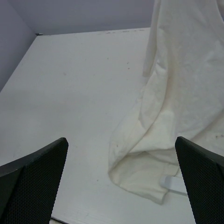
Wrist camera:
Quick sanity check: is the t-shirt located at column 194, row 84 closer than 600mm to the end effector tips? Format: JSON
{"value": true}
